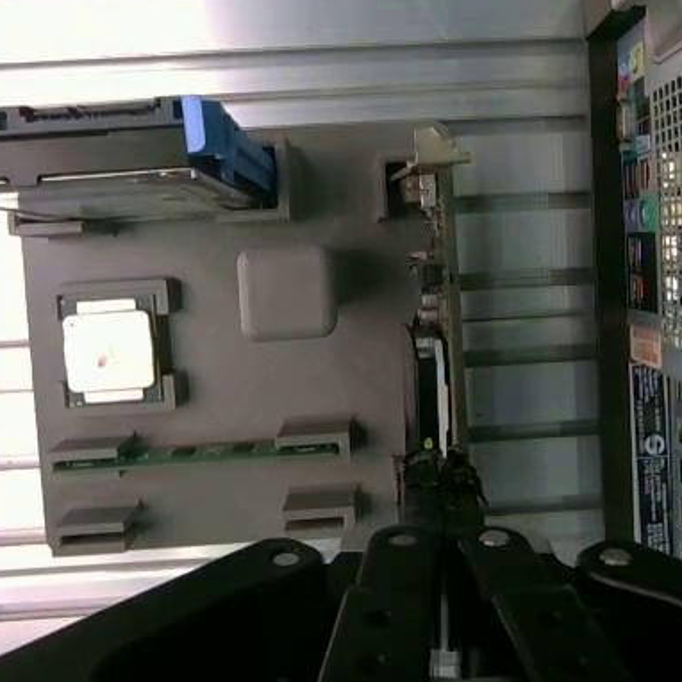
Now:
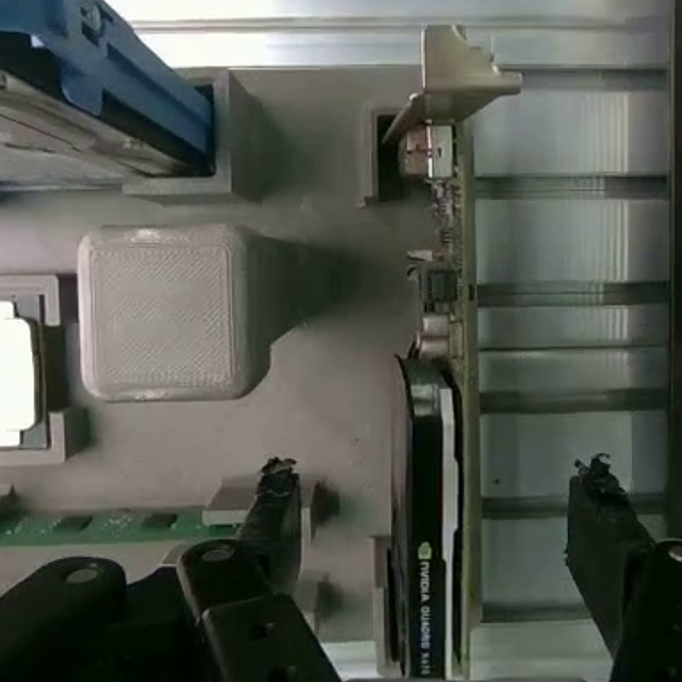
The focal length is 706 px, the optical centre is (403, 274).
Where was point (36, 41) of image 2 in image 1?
[217, 156]
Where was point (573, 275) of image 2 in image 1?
[529, 265]
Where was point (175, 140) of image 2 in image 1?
[257, 187]
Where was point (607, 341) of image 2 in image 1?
[555, 311]
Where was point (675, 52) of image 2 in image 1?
[591, 105]
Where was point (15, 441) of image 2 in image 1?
[139, 396]
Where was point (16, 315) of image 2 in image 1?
[138, 308]
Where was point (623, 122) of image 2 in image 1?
[559, 153]
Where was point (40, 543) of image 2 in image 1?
[162, 463]
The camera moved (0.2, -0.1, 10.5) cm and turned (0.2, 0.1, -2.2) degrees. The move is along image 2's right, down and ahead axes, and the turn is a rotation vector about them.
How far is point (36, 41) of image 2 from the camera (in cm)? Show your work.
Match in image 1: (217, 156)
Lens distortion: small
Without the rotation = (217, 156) rotated by (-0.2, -0.1, 2.2) degrees = (220, 151)
Shift in x = 220 - 36 = 184 px
Pixels from centre = 220 - 403 = -183 px
Depth = (focal length * move right - pixels from centre * move ahead) / shift = (706 * 0.2 - (-183) * 10.5) / 184 = (141.2 - (-1921.5)) / 184 = 2062.7 / 184 = 11.2 cm
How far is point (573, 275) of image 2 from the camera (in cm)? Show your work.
Match in image 1: (529, 265)
Lens distortion: small
Without the rotation = (529, 265) rotated by (-0.2, -0.1, 2.2) degrees = (528, 272)
Shift in x = 528 - 573 = -45 px
Pixels from centre = 528 - 403 = 125 px
Depth = (focal length * move right - pixels from centre * move ahead) / shift = (706 * 0.2 - 125 * 10.5) / (-45) = (141.2 - 1312.5) / (-45) = -1171.3 / (-45) = 26.0 cm
